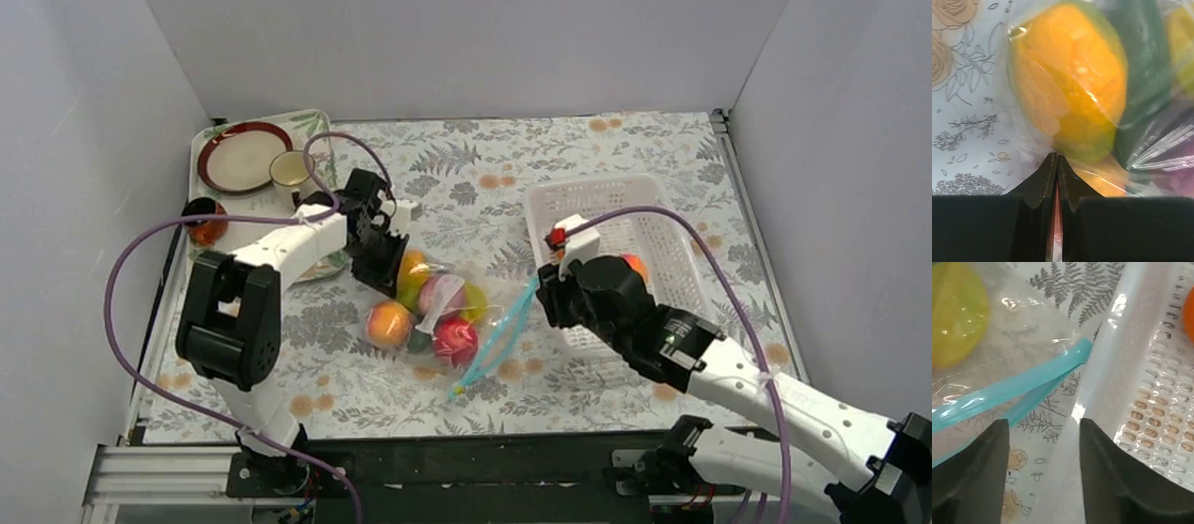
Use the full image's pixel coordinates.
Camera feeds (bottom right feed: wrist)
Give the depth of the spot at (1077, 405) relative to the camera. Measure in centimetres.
Around 21.5 centimetres.

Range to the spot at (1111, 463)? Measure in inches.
3.8 inches from the camera.

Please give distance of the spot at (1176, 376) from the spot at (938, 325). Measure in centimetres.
Estimated: 20.3 centimetres.

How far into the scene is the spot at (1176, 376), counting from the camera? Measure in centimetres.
It's 32.4 centimetres away.

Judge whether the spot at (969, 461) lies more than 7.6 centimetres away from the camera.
Yes

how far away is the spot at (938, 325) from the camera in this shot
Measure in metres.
It's 0.274 metres away.

